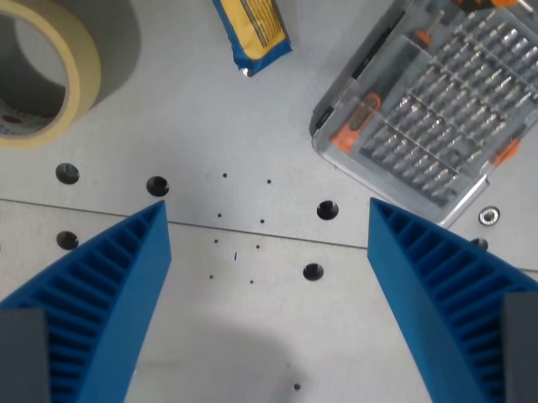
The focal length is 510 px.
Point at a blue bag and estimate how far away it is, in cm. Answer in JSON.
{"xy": [253, 33], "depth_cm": 33.4}
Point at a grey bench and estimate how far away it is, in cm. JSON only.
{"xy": [251, 135], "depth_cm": 39.2}
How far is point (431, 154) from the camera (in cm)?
38.1
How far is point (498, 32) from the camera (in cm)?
34.6
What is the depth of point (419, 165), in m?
0.39
